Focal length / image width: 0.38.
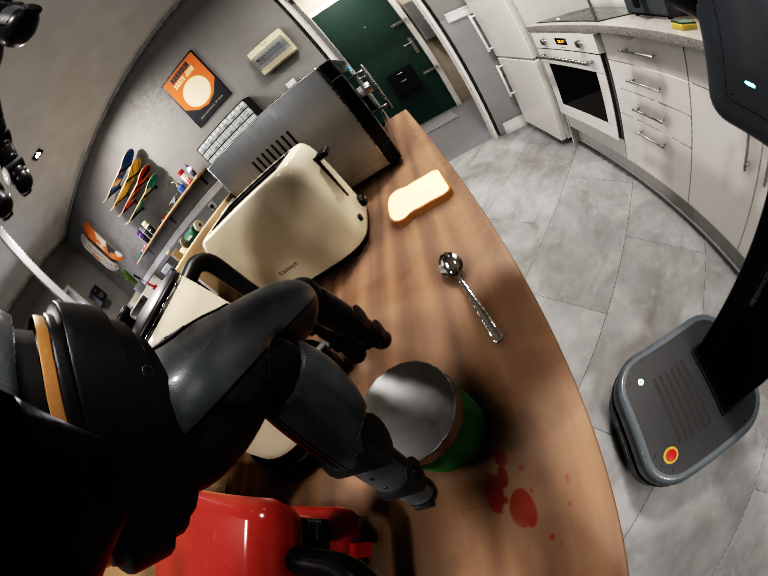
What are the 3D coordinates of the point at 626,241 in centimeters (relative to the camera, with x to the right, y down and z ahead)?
(115.7, -22.2, 103.8)

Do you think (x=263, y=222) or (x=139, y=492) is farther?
(x=263, y=222)

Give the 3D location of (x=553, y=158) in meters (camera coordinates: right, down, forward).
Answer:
(1.188, -0.908, 1.661)

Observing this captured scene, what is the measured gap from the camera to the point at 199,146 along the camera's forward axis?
6.245ft

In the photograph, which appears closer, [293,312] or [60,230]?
[293,312]

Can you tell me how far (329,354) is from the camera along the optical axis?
0.337 m

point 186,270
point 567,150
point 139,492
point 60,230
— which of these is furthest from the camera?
point 60,230

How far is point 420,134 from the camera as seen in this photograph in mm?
684

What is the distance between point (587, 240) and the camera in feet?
3.889

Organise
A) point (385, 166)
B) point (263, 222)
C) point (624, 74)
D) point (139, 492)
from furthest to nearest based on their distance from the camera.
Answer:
point (624, 74)
point (385, 166)
point (263, 222)
point (139, 492)

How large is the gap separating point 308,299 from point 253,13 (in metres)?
2.587

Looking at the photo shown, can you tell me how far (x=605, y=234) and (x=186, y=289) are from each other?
5.217 feet

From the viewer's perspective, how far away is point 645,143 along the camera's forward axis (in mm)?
867

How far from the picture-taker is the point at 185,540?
0.140 m

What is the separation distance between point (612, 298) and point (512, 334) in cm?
110.9

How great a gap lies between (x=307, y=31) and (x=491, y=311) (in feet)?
7.903

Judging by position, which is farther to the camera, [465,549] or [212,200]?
[212,200]

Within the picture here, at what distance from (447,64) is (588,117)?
2603 millimetres

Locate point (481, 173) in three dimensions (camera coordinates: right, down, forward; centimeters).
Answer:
(74.8, -87.9, 203.1)

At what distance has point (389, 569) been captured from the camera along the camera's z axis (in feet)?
0.532

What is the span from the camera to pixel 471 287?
305mm

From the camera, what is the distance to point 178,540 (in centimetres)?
14.3

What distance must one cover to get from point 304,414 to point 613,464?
1105 millimetres
